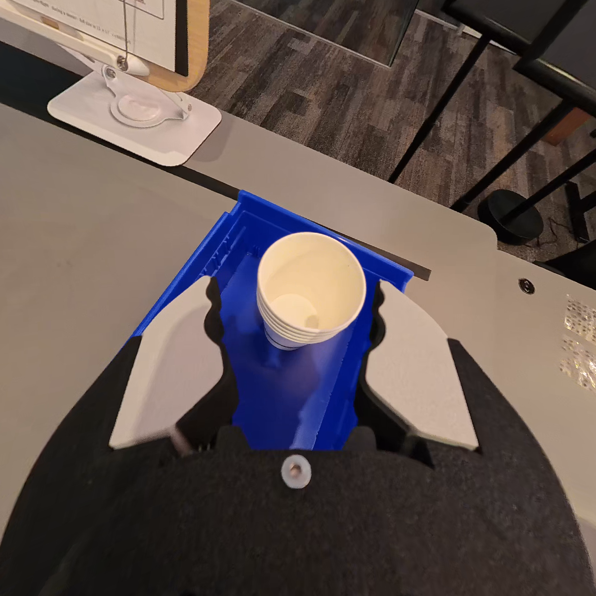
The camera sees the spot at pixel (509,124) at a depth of 2060 millimeters.
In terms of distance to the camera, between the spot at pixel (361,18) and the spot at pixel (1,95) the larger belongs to the spot at pixel (361,18).
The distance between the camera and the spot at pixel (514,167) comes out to 1839 millimeters.
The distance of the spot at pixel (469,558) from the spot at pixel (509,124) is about 3029 millimeters.
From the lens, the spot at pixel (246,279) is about 345 millimeters away.
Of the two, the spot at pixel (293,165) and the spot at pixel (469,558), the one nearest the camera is the spot at pixel (469,558).
